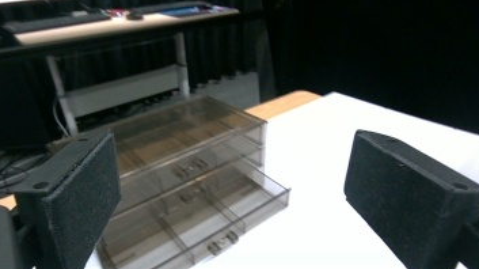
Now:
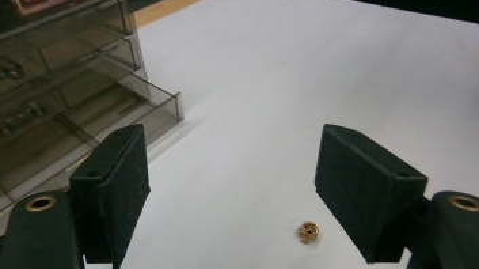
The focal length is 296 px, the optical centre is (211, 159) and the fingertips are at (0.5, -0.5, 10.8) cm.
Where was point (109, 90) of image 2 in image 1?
[239, 178]
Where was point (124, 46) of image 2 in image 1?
[256, 152]
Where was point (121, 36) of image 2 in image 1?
[256, 145]
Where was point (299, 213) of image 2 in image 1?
out of view
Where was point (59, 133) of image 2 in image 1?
[205, 203]
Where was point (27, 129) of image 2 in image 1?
[197, 199]
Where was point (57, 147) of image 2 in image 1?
[201, 212]
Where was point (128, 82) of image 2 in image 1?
[252, 174]
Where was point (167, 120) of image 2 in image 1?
[278, 205]
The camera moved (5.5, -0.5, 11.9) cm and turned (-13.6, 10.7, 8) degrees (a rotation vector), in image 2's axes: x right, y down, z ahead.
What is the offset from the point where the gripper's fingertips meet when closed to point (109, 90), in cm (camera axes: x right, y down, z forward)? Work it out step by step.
Match in image 1: (239, 178)
Lens distortion: small
With the camera's turn undone = (239, 178) rotated by (13.6, -10.7, -8) degrees = (181, 107)
Shift in x = 181 - 109 = 72 px
Pixels from centre = 181 - 211 = -30 px
Depth = (focal length · move right - pixels from centre · move ahead) / shift = (296 · 5.5 - (-30) · 11.9) / 72 = (1628 - (-357)) / 72 = 1985 / 72 = 27.6 cm
Right of the camera = (x - centre x) · depth / focal length = (109 - 211) · 27.6 / 296 = -9.5 cm
Down from the camera = (y - centre y) · depth / focal length = (90 - 159) · 27.6 / 296 = -6.4 cm
Offset = (right, down, depth) - fingertips = (-9.5, -6.4, 27.6) - (0.5, -0.5, 10.8) = (-10.0, -5.9, 16.8) cm
Would closing now pinch that exact spot? no
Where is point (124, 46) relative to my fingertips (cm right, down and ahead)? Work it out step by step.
Match in image 1: (256, 152)
Lens distortion: small
With the camera's turn undone = (256, 152) rotated by (13.6, -10.7, -8) degrees = (194, 78)
Shift in x = 194 - 124 = 70 px
Pixels from centre = 194 - 211 = -17 px
Depth = (focal length · move right - pixels from centre · move ahead) / shift = (296 · 5.5 - (-17) · 11.9) / 70 = (1628 - (-202.3)) / 70 = 1830.3 / 70 = 26.1 cm
Right of the camera = (x - centre x) · depth / focal length = (124 - 211) · 26.1 / 296 = -7.7 cm
Down from the camera = (y - centre y) · depth / focal length = (46 - 159) · 26.1 / 296 = -10.0 cm
Offset = (right, down, depth) - fingertips = (-7.7, -10.0, 26.1) - (0.5, -0.5, 10.8) = (-8.2, -9.5, 15.3) cm
Would closing now pinch that exact spot? no
